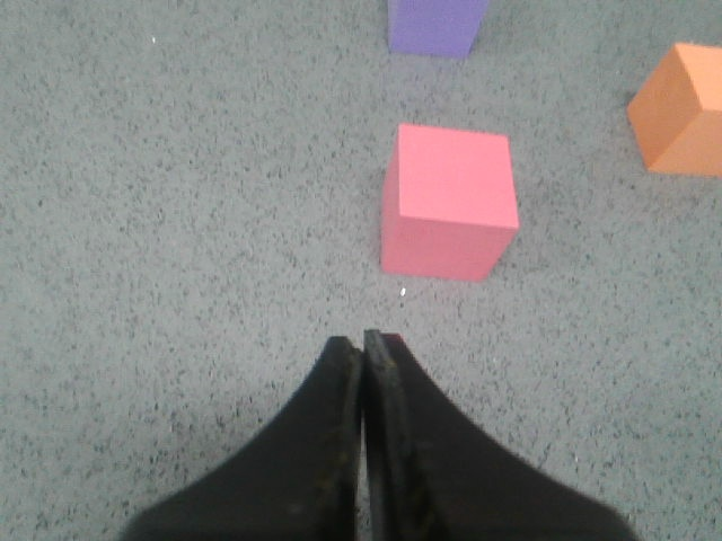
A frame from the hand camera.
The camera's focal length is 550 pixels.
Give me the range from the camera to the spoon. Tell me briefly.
I can't tell, because I don't see any spoon.
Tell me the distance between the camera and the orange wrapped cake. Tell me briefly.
There isn't an orange wrapped cake in this view.
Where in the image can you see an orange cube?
<679, 109>
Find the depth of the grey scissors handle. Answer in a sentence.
No grey scissors handle in view, so I can't say.
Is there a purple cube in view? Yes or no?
Yes.
